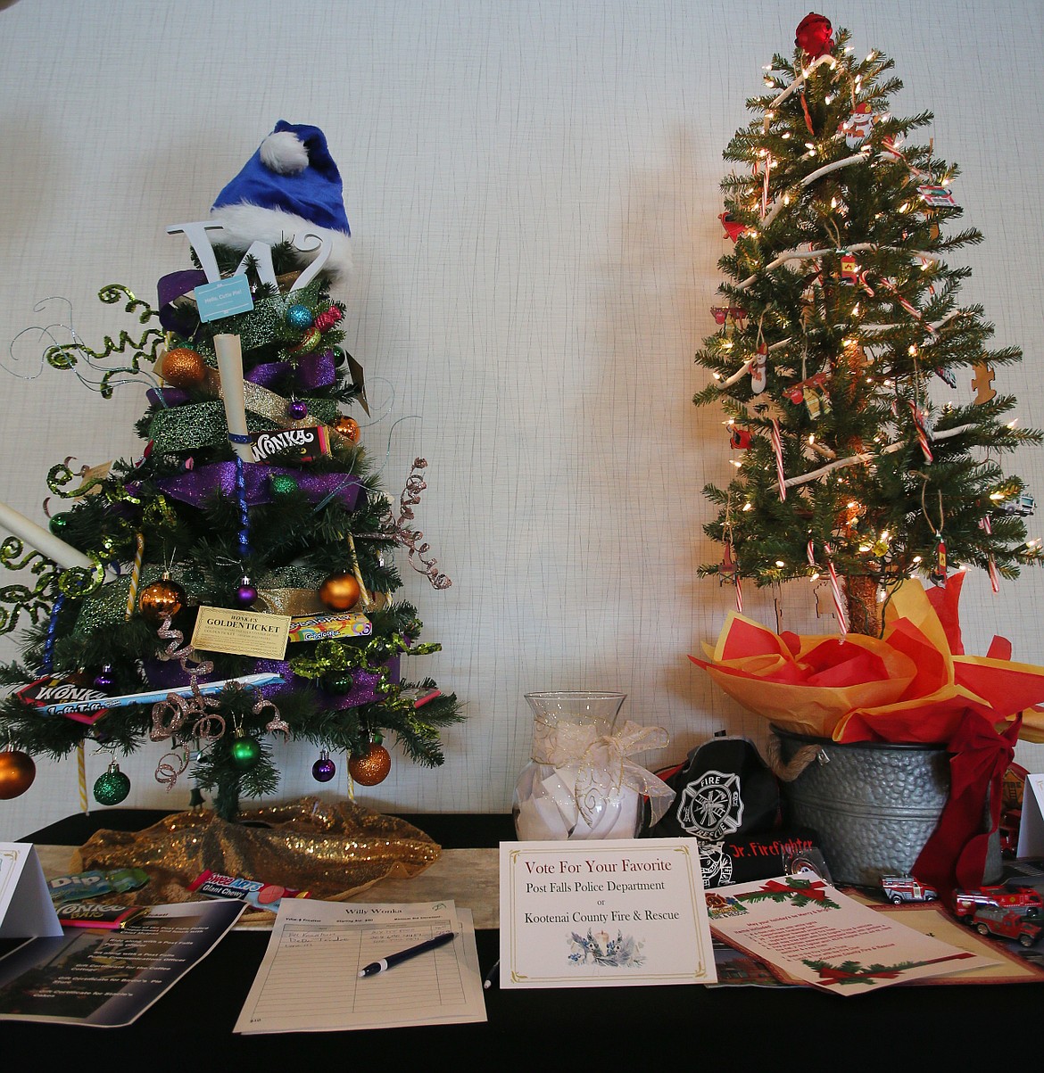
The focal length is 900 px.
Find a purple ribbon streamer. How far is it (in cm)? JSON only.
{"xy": [256, 484], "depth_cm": 102.2}
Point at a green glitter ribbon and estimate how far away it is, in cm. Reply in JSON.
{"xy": [213, 425], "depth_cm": 103.5}
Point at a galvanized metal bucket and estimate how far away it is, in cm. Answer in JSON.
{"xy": [869, 804], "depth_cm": 98.4}
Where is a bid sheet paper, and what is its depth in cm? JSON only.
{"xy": [339, 958], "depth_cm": 84.2}
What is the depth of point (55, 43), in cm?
147.1
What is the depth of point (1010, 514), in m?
1.043
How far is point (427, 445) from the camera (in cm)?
137.0
